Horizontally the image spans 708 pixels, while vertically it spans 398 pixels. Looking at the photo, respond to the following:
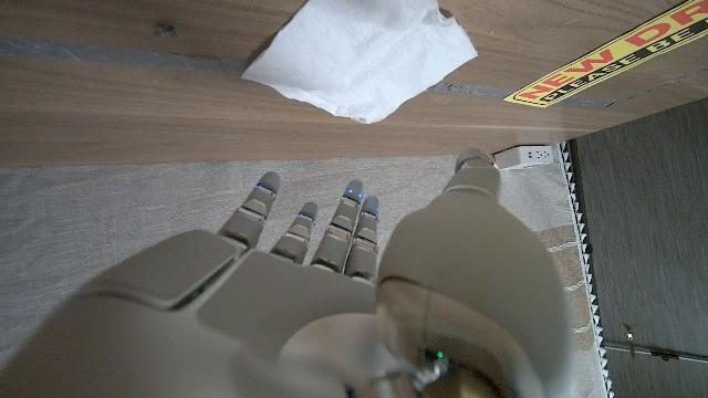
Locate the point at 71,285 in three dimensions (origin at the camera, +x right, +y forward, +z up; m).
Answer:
(-0.397, 0.340, -0.100)

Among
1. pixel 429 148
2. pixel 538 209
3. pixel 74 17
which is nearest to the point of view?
pixel 74 17

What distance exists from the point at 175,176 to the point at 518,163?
0.754 meters

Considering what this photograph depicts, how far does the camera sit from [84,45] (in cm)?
15.8

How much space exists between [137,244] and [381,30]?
0.436 m

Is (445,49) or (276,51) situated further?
(445,49)

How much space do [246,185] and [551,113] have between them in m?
0.541

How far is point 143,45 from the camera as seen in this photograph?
0.165 meters

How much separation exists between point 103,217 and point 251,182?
0.206 m

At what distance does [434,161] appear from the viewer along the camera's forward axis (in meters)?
0.600

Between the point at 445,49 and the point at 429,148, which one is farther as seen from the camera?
the point at 429,148

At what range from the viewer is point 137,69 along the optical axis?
0.604 ft

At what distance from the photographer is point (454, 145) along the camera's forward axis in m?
0.541

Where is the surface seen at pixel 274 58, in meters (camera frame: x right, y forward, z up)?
(-0.064, 0.187, 0.105)

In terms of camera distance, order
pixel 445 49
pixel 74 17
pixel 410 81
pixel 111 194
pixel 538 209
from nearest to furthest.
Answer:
pixel 74 17 → pixel 445 49 → pixel 410 81 → pixel 111 194 → pixel 538 209

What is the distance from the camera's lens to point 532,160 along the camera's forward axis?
652mm

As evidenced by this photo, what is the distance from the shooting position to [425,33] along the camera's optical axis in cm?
18.0

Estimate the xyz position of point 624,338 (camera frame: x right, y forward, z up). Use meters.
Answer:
(1.392, 1.289, -0.637)

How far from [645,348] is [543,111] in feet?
5.293

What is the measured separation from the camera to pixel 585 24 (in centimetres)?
20.9

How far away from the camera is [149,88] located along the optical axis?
0.686ft

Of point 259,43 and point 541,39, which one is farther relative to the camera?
point 541,39
